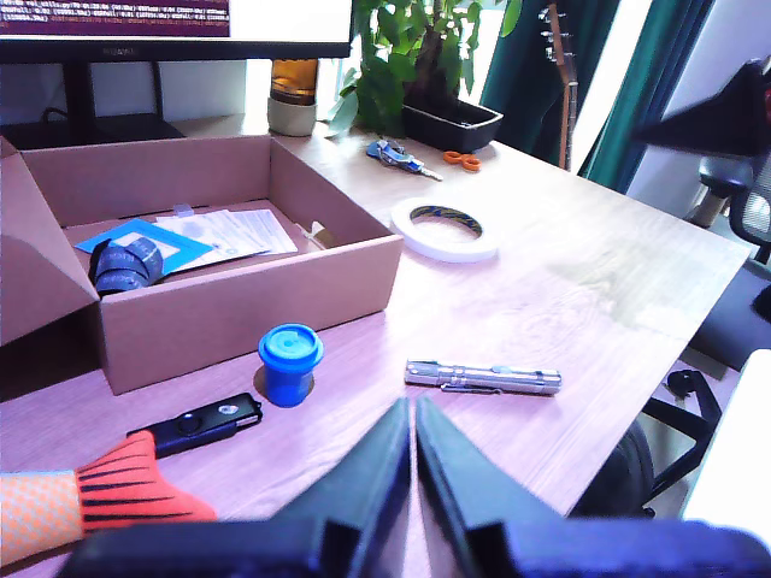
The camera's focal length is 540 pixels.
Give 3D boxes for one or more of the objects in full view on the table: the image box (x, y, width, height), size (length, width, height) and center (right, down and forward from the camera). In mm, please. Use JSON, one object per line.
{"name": "blue plastic container", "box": [258, 324, 66, 83], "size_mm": [35, 30, 42], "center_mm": [-59, 51, 330]}

